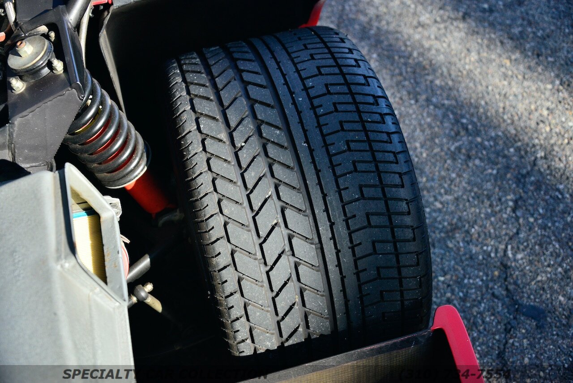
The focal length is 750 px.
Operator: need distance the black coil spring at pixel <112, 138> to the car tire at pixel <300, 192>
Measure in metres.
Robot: 0.287 m
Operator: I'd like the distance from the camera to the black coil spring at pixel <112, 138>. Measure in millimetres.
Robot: 1098 mm
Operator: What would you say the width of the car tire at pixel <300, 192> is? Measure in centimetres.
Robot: 34.2 cm
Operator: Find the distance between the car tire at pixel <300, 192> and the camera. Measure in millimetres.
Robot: 1098 mm
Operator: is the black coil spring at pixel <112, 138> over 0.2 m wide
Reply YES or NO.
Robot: NO
